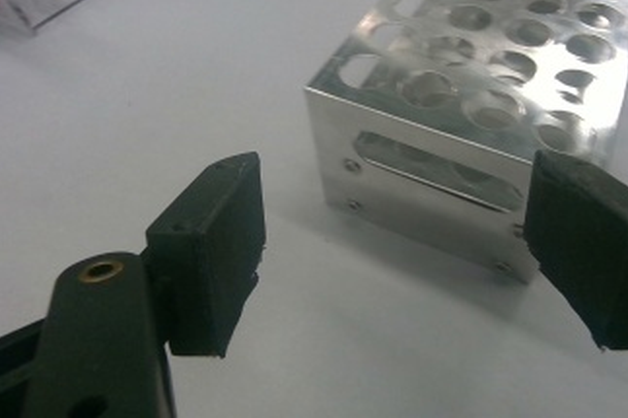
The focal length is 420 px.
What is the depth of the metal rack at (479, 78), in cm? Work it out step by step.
Physical span ≈ 10.2 cm
Edge pixels: (327, 60), (617, 123)
Apparent span = √((617 − 327)² + (123 − 60)²) = 297 px
Distance = focal length × physical span / apparent span = 420 × 10.2 / 297 = 14.4 cm
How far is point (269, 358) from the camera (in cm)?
16.7
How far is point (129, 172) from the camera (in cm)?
22.4
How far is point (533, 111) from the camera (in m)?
0.14
